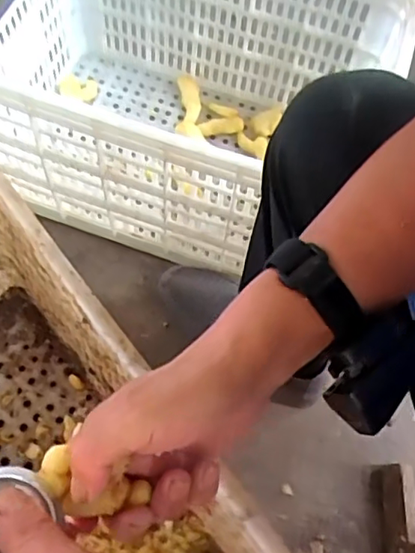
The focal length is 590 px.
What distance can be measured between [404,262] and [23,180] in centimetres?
60.6

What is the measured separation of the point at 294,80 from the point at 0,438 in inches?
26.88

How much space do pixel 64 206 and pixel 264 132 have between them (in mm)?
334

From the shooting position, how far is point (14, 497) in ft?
0.972

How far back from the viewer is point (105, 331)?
506mm

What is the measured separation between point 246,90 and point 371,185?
732 millimetres

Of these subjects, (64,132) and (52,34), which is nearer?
(64,132)

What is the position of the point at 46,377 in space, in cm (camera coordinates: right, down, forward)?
(-20.9, 13.1, 77.1)

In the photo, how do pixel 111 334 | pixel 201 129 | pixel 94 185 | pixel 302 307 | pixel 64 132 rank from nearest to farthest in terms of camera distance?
pixel 302 307
pixel 111 334
pixel 64 132
pixel 94 185
pixel 201 129

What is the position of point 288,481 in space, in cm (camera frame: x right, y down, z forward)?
(10.1, 25.5, 74.7)

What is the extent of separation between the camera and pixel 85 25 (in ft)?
3.033

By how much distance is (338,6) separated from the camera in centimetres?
78.1

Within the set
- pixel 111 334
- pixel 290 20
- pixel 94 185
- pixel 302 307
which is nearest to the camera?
pixel 302 307

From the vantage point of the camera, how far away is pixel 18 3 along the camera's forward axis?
77.5cm

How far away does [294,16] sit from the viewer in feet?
2.673

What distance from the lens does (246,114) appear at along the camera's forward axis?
0.970m

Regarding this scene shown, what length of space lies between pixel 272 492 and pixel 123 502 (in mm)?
453

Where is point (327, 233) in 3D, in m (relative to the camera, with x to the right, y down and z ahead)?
(0.066, -0.024, 0.323)

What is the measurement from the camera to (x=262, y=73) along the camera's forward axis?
0.950 m

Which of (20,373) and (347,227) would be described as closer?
(347,227)

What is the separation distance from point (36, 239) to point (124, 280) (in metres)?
0.319

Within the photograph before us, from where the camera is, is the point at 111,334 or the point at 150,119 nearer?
the point at 111,334

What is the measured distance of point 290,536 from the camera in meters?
0.726
